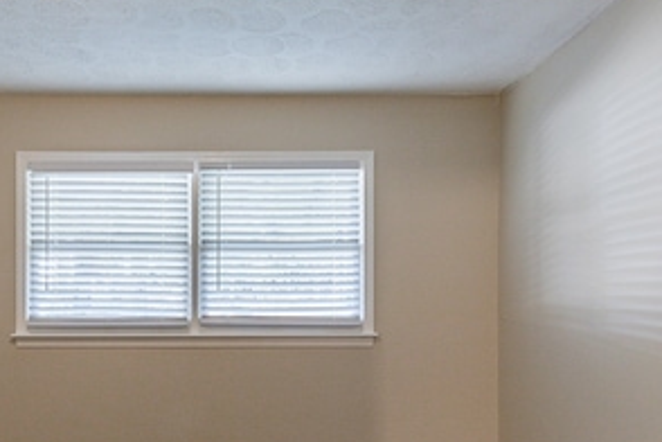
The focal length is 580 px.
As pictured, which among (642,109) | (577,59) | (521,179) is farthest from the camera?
(521,179)

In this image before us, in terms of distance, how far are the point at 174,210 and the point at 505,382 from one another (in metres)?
2.00

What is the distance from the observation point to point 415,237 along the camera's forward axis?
333cm

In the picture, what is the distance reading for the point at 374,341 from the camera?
10.6ft

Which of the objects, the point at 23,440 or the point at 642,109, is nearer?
the point at 642,109

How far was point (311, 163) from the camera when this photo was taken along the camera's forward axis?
10.8 feet

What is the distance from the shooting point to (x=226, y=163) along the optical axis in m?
3.21

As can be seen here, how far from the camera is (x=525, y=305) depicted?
3051 mm

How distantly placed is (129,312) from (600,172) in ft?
7.57

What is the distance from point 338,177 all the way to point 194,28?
1.27 m

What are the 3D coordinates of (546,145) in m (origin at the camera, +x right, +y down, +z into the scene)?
(0.95, -0.33, 2.95)

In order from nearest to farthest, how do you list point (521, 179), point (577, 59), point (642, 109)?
point (642, 109), point (577, 59), point (521, 179)

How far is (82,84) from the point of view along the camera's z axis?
290cm

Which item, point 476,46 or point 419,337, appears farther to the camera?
point 419,337

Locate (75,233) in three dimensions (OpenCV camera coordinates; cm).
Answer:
(-143, 7, 305)

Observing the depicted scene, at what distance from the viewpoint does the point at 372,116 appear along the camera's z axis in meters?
3.35

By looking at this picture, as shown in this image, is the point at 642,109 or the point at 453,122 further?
the point at 453,122

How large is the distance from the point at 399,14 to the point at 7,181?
2.19 meters

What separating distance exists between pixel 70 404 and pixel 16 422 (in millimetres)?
313

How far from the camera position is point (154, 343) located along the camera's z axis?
10.0 ft

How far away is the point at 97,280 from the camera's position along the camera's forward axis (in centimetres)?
305

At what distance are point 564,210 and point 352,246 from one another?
1.05 meters

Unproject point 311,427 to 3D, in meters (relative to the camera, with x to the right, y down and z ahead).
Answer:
(-0.12, 1.14, 3.14)
